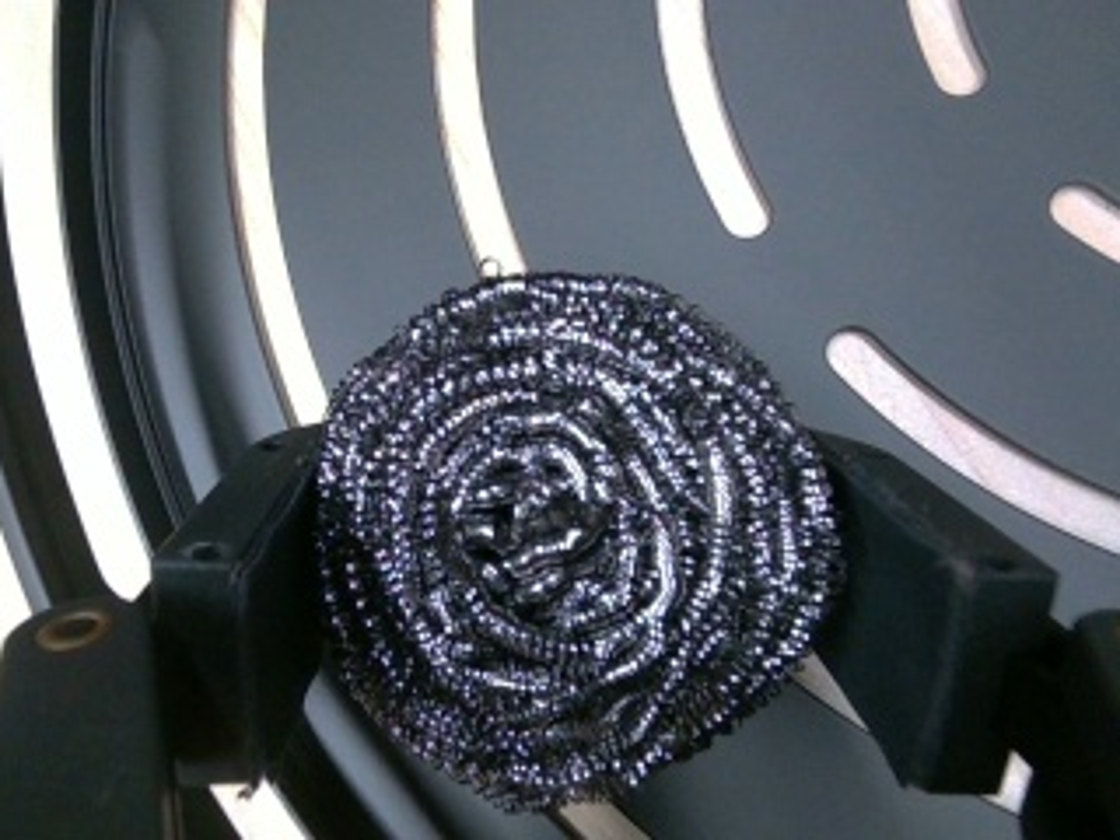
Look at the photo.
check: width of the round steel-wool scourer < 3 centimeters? No
